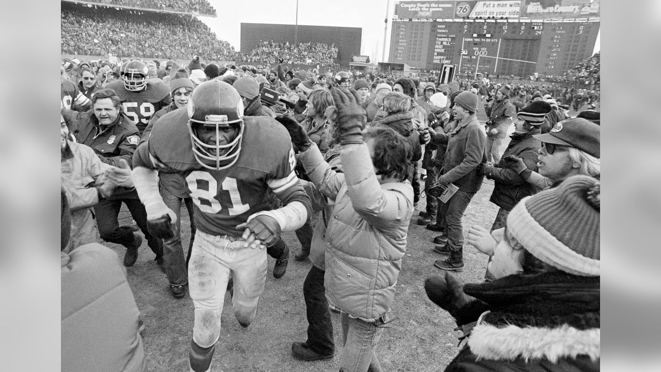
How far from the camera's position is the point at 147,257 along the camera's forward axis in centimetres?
430

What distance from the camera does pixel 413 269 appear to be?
4.41 m

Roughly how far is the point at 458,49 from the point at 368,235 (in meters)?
44.2

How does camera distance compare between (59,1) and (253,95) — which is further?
(253,95)

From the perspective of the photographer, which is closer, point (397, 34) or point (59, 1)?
point (59, 1)

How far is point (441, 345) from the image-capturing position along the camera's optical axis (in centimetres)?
313

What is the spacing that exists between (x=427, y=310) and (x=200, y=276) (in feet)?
7.24

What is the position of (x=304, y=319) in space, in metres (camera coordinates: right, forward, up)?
(-0.23, 3.35, -1.17)

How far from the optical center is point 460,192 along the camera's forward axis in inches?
169

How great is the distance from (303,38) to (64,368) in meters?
42.6

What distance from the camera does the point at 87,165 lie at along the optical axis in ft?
8.86

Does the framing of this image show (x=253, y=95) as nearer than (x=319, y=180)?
No

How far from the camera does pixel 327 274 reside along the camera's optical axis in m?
2.22

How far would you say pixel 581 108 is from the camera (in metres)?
16.4

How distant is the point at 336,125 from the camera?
66.7 inches

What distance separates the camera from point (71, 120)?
3.00m

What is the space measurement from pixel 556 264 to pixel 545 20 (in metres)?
49.1

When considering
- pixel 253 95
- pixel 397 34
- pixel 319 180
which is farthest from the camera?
pixel 397 34

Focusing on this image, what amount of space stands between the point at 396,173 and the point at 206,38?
4171 cm

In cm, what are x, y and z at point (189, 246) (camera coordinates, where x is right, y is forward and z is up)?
(-138, 372, -59)

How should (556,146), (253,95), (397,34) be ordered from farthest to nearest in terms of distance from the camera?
(397,34)
(253,95)
(556,146)

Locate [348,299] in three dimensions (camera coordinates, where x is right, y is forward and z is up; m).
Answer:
(0.10, 2.07, -0.62)

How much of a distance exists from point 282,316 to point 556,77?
34714 millimetres
